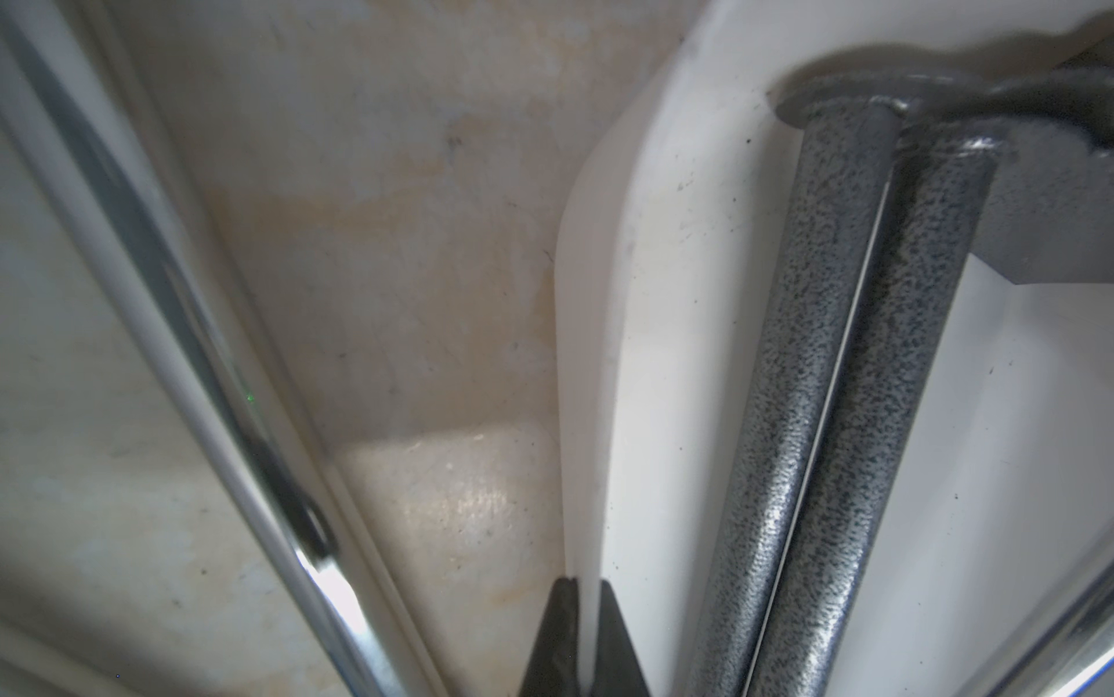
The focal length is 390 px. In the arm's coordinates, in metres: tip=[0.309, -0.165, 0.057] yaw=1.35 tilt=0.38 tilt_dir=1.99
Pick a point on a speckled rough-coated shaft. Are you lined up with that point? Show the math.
Speckled rough-coated shaft: pixel (853, 132)
Where the gripper would land: (527, 483)
Error right in the picture ≈ 0.067 m
Error up in the picture ≈ 0.096 m
Picture right, in the arm's axes = (cos(yaw), sin(yaw)) = (cos(1.35), sin(1.35)) = (0.219, 0.976)
Picture up, in the arm's axes = (-sin(yaw), cos(yaw)) = (-0.976, 0.219)
Move = error right × picture right + error up × picture up = 0.067 × (0.219, 0.976) + 0.096 × (-0.976, 0.219) = (-0.079, 0.086) m
Goal = tip + move = (0.309, -0.165) + (-0.079, 0.086) = (0.230, -0.079) m
Length of the move = √((-0.079)² + 0.086²) = 0.117 m
Lined up (within 0.02 m)? 0.117 ≥ 0.02, so no
